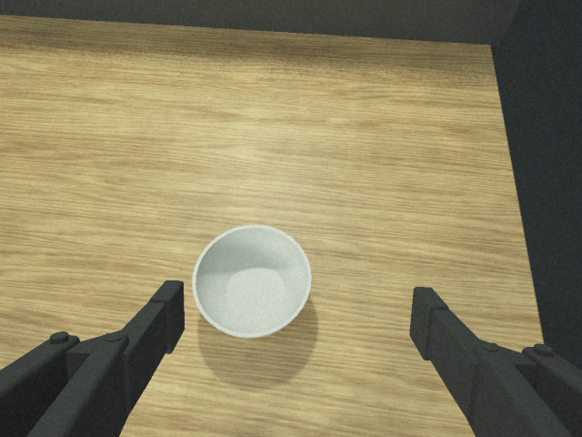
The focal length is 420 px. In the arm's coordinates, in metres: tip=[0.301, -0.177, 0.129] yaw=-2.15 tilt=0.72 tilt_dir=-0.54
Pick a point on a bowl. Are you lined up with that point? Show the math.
Bowl: pixel (251, 281)
Spot straight below the gripper: (297, 386)
Gap right in the image ≈ -0.045 m
Gap up in the image ≈ 0.090 m
Image right, in the arm's axes = (cos(yaw), sin(yaw)) = (cos(-2.15), sin(-2.15)) = (-0.547, -0.837)
Image up, in the arm's axes = (-sin(yaw), cos(yaw)) = (0.837, -0.547)
Move = gap right × image right + gap up × image up = -0.045 × (-0.547, -0.837) + 0.090 × (0.837, -0.547) = (0.100, -0.012) m
Goal = tip + move = (0.301, -0.177) + (0.100, -0.012) = (0.401, -0.189) m
Distance to move = √(0.100² + (-0.012)²) = 0.101 m
Lined up (within 0.02 m)? 0.101 ≥ 0.02, so no
